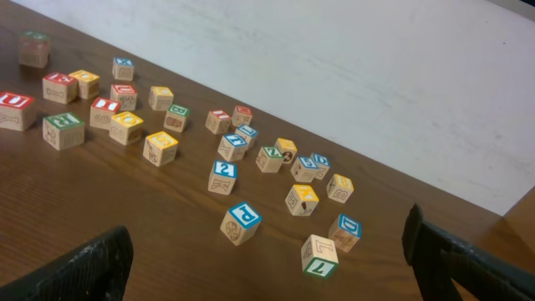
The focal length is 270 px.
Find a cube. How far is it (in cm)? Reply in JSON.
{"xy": [242, 218], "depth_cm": 29.1}
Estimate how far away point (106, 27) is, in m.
0.602
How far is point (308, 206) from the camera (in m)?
0.369
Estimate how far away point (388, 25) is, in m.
0.505
